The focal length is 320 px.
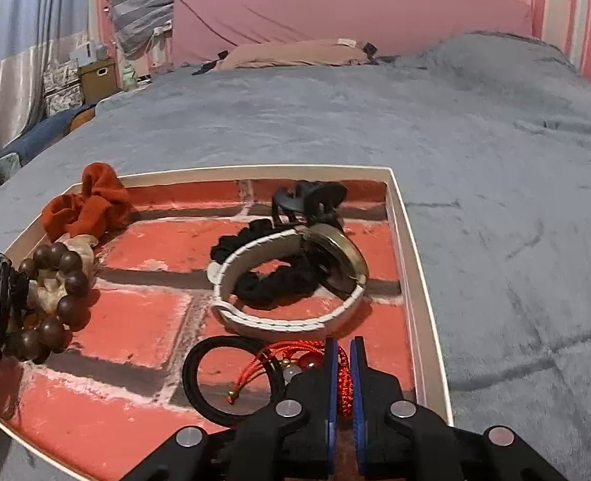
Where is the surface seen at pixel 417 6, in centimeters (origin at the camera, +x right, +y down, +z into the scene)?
(55.7, -121.0, 120.3)

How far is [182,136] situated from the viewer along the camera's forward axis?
464 mm

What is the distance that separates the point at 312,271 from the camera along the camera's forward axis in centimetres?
17.2

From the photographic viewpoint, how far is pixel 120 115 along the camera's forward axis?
2.334 ft

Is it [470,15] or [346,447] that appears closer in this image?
[346,447]

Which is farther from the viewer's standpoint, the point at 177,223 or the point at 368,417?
the point at 177,223

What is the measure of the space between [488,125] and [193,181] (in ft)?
1.661

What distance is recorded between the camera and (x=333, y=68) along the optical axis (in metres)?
1.009

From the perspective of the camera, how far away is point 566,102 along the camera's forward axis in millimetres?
424

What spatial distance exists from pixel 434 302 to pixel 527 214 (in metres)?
0.164

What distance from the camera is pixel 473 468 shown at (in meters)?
0.049

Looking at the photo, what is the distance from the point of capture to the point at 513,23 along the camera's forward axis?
1.102m

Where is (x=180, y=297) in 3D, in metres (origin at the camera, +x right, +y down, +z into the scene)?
(-0.072, 0.034, 0.185)

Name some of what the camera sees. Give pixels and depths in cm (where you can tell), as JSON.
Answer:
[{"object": "red woven cord bracelet", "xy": [345, 384]}, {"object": "grey bed", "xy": [570, 199], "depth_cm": 25.4}, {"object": "black rubber ring", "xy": [232, 384]}]

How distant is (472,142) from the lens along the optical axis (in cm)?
39.4

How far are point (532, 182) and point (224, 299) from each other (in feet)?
1.156

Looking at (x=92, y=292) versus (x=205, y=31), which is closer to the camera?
(x=92, y=292)

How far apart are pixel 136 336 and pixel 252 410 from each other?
8.4 cm
